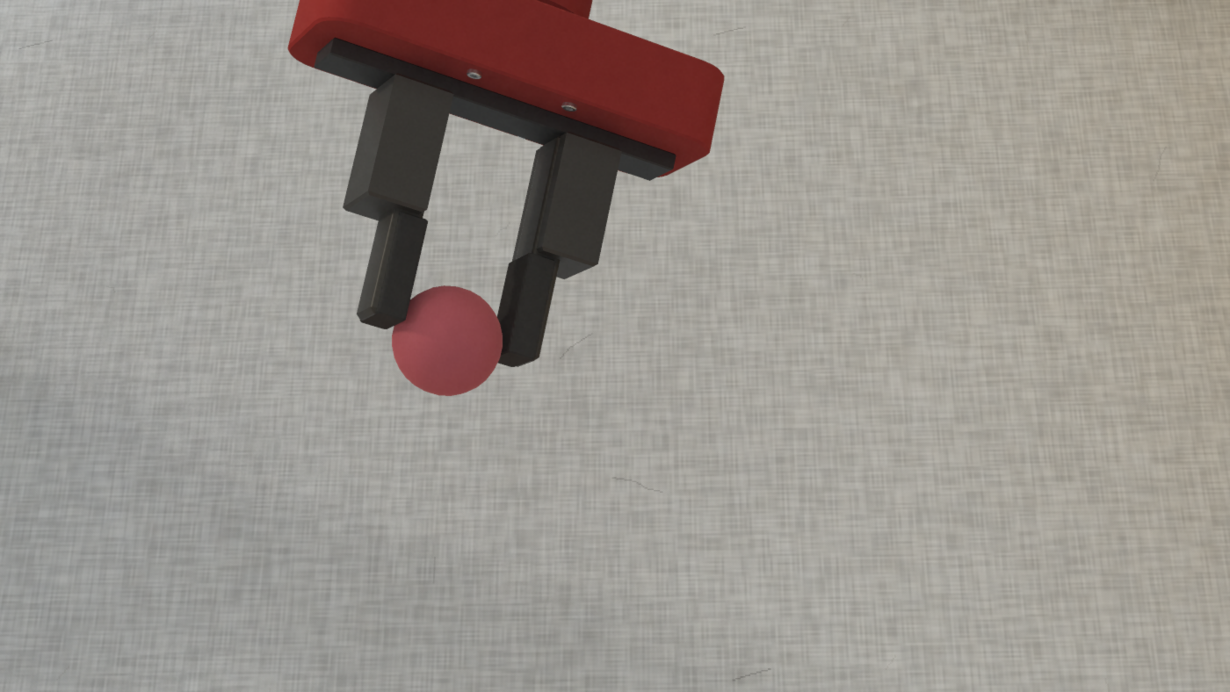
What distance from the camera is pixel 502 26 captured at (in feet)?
2.427

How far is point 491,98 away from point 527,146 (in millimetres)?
264

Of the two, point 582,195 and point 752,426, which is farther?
point 752,426

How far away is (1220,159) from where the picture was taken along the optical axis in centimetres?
100.3

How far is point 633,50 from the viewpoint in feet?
2.486

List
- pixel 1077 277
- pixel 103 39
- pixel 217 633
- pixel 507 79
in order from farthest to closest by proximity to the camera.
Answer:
1. pixel 103 39
2. pixel 1077 277
3. pixel 217 633
4. pixel 507 79

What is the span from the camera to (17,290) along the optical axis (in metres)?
0.985

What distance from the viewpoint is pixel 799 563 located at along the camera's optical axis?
2.966ft

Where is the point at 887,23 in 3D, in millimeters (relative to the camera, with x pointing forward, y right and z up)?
(1049, 124, 147)

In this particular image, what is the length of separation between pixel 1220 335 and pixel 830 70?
0.693 feet

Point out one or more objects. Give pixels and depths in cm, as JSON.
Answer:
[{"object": "ball", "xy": [447, 341], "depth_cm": 72.8}]

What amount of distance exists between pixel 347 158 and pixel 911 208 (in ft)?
0.815

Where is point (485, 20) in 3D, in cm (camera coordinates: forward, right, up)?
(73.8, -4.2, 10.4)

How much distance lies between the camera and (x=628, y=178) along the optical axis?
100.7cm

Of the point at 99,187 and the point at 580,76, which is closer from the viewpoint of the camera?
the point at 580,76

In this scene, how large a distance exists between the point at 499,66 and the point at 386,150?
45 mm

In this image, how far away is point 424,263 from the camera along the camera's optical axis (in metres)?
0.986

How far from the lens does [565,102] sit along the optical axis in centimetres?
75.1
